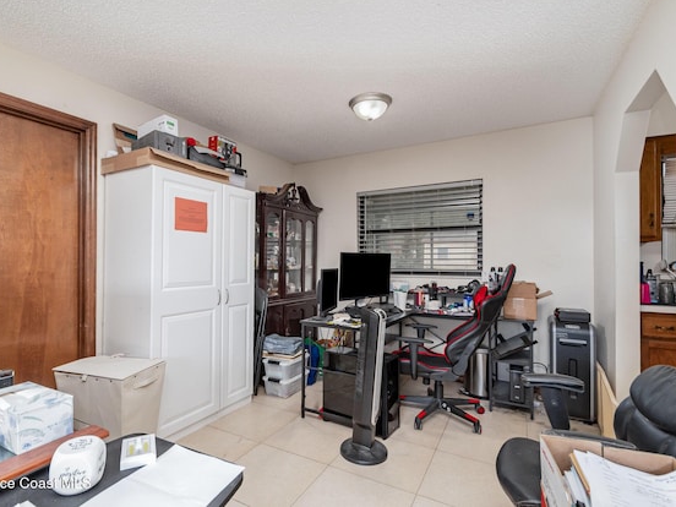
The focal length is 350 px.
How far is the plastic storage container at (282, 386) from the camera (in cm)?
334.0
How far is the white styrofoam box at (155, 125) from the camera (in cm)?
257.4
